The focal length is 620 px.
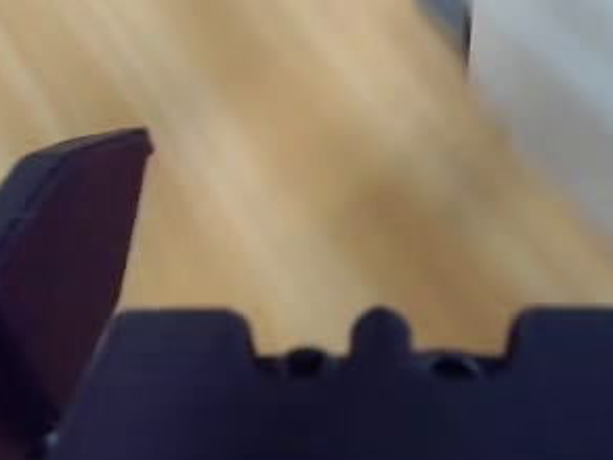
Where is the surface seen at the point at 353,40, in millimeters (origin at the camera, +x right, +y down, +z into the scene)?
(31, -128, 413)

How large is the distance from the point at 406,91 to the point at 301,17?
0.09m

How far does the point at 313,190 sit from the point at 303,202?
10 mm

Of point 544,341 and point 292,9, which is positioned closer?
point 544,341

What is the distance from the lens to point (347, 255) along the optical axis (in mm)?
380

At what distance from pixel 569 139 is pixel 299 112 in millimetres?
178

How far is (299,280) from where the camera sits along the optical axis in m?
0.38

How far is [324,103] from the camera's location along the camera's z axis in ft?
1.33

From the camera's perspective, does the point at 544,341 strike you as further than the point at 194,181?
No

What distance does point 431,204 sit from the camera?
0.38 m

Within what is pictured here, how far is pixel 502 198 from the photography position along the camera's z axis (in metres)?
0.37

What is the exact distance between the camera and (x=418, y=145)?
15.23 inches

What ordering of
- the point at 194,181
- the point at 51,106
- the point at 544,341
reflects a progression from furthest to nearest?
the point at 51,106
the point at 194,181
the point at 544,341

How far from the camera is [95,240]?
4.25 inches

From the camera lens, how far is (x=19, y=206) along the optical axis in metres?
0.09

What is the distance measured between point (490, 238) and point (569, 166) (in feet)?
0.21

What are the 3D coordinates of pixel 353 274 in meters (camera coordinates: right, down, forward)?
(0.028, 0.026, 0.377)

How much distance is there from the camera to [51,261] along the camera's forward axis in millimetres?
94

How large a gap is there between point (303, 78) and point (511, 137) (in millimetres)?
143

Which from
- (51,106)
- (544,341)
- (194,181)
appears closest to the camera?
(544,341)

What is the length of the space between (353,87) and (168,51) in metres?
0.14

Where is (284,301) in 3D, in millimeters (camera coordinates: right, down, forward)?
(-13, 42, 382)
